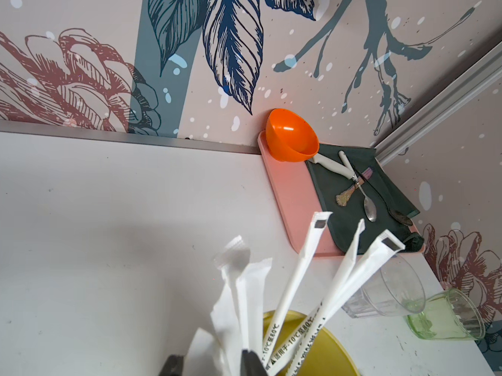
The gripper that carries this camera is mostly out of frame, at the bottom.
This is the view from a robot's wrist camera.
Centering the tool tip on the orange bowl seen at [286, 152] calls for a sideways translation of 13.4 cm right.
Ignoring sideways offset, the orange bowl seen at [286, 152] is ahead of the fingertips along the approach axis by 40.3 cm.
